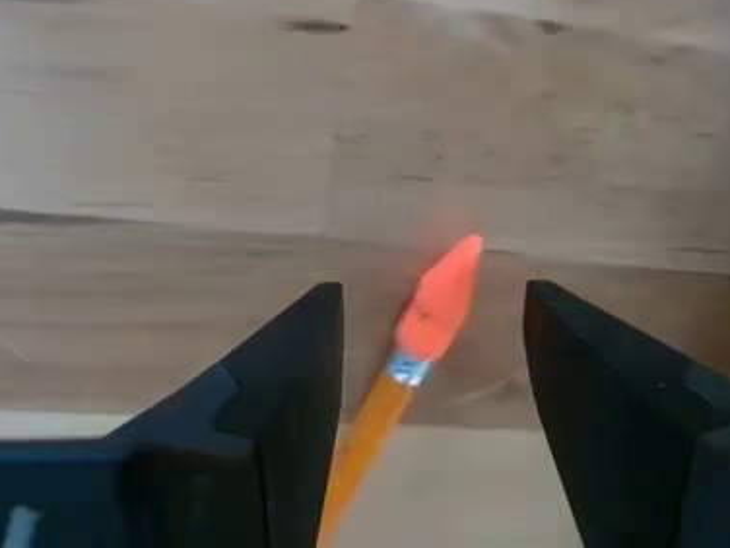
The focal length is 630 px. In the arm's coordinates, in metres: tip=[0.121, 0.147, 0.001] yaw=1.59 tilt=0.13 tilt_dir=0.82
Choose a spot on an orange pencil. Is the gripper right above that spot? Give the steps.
Orange pencil: at (437, 311)
Going straight down, the gripper lands at: (431, 269)
Error right in the image ≈ 0.002 m
Error up in the image ≈ -0.008 m
Image right, in the arm's axes = (cos(yaw), sin(yaw)) = (cos(1.59), sin(1.59)) = (-0.019, 1.000)
Image up, in the arm's axes = (-sin(yaw), cos(yaw)) = (-1.000, -0.019)
Move = error right × image right + error up × image up = 0.002 × (-0.019, 1.000) + (-0.008) × (-1.000, -0.019) = (0.008, 0.002) m
Goal = tip + move = (0.121, 0.147) + (0.008, 0.002) = (0.129, 0.149) m
Distance to move = √(0.008² + 0.002²) = 0.008 m
Lined up (within 0.02 m)? 0.008 < 0.02, so yes
